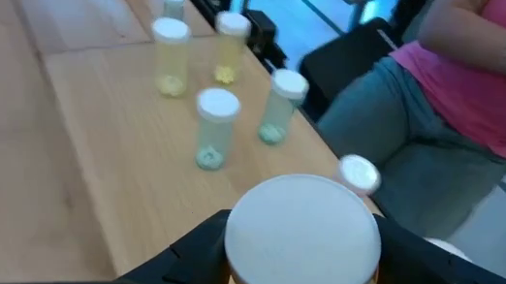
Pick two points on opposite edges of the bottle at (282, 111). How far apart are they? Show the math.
True size ≈ 6.4 cm
Opposite edges: (274, 143), (293, 71)
Size in the image = sqrt((293 - 274)^2 + (143 - 71)^2) = 74 px
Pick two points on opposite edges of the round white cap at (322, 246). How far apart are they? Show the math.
True size ≈ 4.3 cm
Opposite edges: (225, 246), (380, 246)
Size in the image = 380 - 225 = 155 px
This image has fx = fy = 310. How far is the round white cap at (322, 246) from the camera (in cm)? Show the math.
Distance = focal length * true size / size in the image = 310 * 4.3 / 155 = 8.6 cm
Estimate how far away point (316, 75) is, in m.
0.84
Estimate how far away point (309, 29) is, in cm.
216.4
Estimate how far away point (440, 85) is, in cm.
64.5
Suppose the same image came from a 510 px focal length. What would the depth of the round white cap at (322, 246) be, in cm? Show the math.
Distance = focal length * true size / size in the image = 510 * 4.3 / 155 = 14.1 cm
